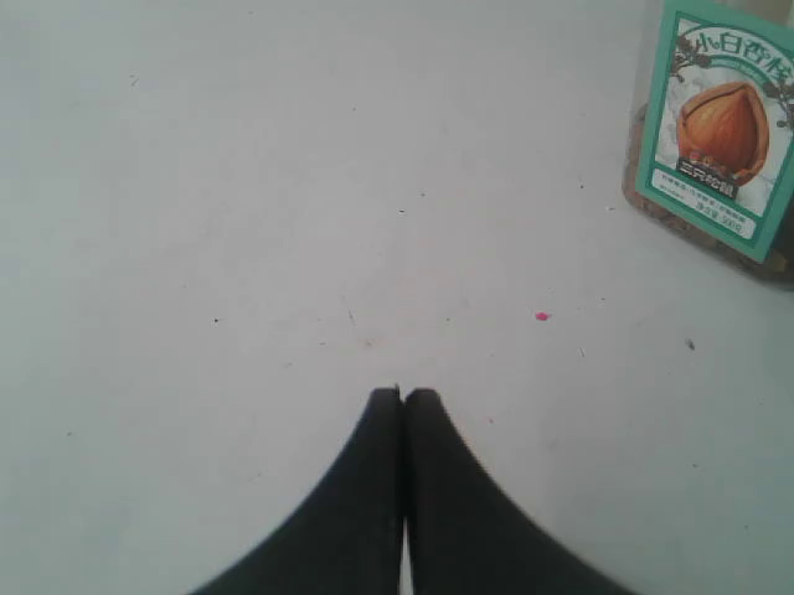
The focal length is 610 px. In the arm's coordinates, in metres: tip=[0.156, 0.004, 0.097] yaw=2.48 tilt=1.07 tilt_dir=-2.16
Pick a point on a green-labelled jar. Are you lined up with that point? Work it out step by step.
Green-labelled jar: at (720, 118)
Spot straight below the gripper: (441, 585)
Offset right in the picture ≈ 0.106 m
Offset up in the picture ≈ 0.122 m
Picture right, in the arm's axes = (cos(yaw), sin(yaw)) = (cos(2.48), sin(2.48)) = (-0.789, 0.614)
Picture up, in the arm's axes = (-sin(yaw), cos(yaw)) = (-0.614, -0.789)
Move = offset right × picture right + offset up × picture up = 0.106 × (-0.789, 0.614) + 0.122 × (-0.614, -0.789) = (-0.159, -0.031) m
Target = tip + move = (0.156, 0.004) + (-0.159, -0.031) = (-0.003, -0.027) m
Distance to move = √((-0.159)² + (-0.031)²) = 0.162 m
Lined up (within 0.02 m)? 0.162 ≥ 0.02, so no
